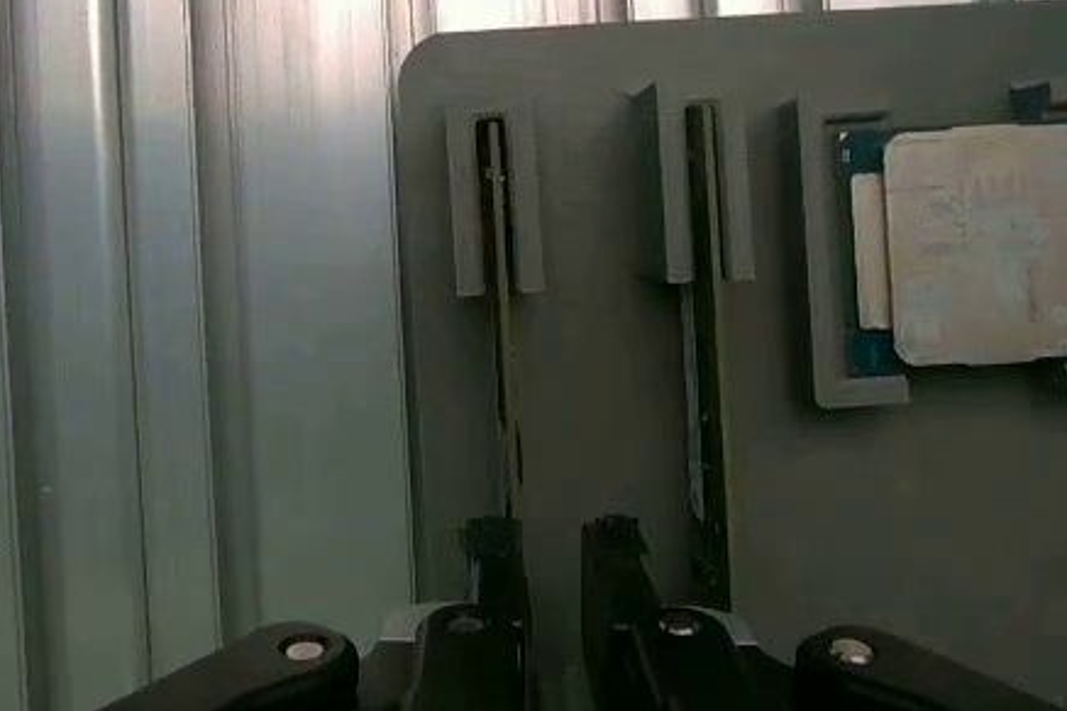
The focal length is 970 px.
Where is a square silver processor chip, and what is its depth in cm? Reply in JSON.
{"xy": [990, 230], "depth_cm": 17.4}
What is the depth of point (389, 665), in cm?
10.2
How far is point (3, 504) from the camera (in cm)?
19.1
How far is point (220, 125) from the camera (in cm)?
19.5
